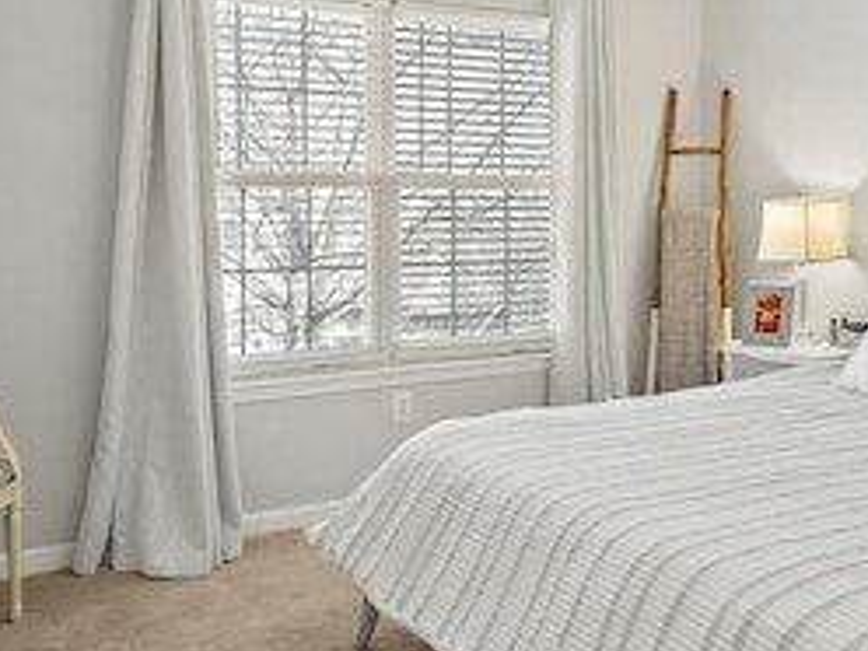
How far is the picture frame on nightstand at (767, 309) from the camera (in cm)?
457.4
